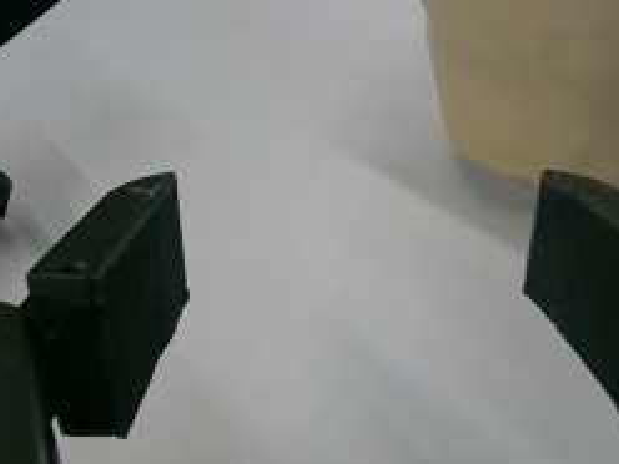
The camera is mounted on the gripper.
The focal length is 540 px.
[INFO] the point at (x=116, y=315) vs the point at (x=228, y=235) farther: The point at (x=228, y=235).
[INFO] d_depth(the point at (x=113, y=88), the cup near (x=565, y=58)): 21.7cm.
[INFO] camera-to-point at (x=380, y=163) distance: 26.2cm.
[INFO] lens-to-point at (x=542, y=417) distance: 18.1cm.
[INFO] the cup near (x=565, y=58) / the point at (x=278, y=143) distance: 16.4cm.
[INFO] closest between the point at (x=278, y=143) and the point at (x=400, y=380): The point at (x=400, y=380).
